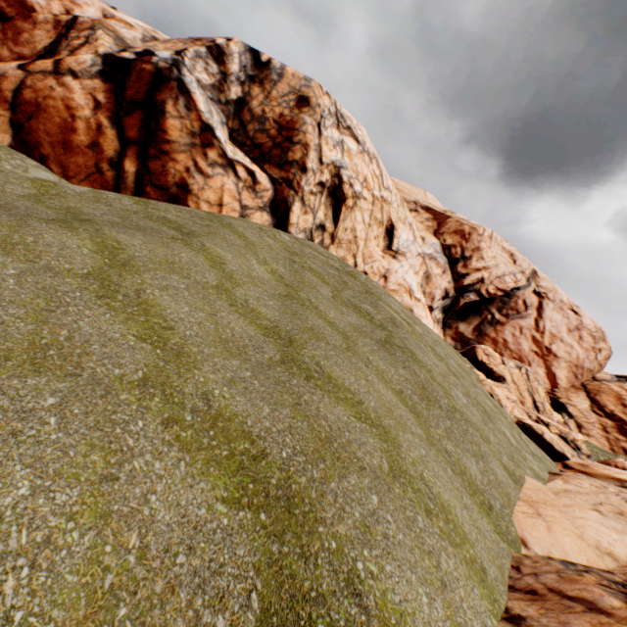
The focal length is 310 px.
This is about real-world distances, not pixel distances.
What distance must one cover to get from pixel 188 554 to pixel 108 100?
23.3 metres

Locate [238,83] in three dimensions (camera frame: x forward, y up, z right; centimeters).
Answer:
(2111, 1547, -505)

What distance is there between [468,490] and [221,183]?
18.8 meters

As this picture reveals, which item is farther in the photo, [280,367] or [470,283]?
[470,283]

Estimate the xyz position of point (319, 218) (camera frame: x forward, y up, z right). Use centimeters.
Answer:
(2248, 678, 46)

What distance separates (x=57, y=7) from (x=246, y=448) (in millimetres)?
30019

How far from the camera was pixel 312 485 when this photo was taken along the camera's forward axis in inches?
165

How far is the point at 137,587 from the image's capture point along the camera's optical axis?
2.65m

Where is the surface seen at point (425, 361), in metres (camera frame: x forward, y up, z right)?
(12.70, -1.92, 4.54)

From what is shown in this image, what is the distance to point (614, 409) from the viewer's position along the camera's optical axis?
33.4m

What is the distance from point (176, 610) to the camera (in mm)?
2676

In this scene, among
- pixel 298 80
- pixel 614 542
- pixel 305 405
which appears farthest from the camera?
pixel 298 80

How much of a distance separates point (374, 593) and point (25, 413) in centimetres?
409

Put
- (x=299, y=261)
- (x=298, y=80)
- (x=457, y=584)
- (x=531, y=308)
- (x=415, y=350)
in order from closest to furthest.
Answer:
(x=457, y=584), (x=415, y=350), (x=299, y=261), (x=298, y=80), (x=531, y=308)

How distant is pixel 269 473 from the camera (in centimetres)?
412

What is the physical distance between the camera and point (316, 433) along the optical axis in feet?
16.9

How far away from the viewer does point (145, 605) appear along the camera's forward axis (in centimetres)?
259

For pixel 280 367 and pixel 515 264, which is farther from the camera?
pixel 515 264

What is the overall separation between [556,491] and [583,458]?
981cm

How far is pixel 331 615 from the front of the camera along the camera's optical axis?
298 cm

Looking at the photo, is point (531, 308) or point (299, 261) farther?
point (531, 308)

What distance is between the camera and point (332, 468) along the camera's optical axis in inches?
180

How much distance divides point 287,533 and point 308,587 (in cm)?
53
